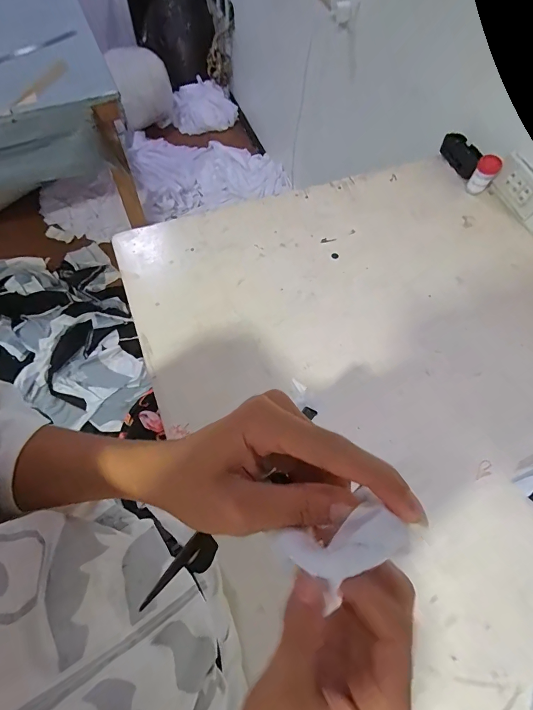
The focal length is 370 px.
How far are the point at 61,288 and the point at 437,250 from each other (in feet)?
4.859

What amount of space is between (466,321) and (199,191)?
5.575 feet

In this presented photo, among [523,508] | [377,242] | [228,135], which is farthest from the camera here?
[228,135]

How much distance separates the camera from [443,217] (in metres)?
0.800

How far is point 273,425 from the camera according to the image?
0.176 m

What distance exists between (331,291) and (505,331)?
32.2 centimetres

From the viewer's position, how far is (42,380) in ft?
4.337

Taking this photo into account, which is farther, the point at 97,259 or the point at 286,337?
the point at 97,259

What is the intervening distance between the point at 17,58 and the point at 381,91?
1.419 metres

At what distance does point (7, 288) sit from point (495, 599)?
1858mm

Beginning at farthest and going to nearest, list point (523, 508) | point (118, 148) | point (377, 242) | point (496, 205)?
point (118, 148) → point (496, 205) → point (377, 242) → point (523, 508)

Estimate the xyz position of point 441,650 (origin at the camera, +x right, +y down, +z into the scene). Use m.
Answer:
(0.212, 0.358, 0.446)

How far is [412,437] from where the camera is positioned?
0.564 meters

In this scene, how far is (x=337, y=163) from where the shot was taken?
5.570 ft

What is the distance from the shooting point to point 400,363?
626mm

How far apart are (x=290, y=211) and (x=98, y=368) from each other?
38.92 inches

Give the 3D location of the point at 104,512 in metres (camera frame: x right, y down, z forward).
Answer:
(-0.156, 0.151, 0.353)

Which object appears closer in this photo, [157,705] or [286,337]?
[157,705]

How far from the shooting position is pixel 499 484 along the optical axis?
1.761 feet

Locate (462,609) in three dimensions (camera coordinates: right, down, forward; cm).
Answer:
(24.8, 32.3, 46.6)

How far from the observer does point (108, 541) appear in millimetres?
290

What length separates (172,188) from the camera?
179.1 cm

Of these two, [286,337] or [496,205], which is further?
[496,205]
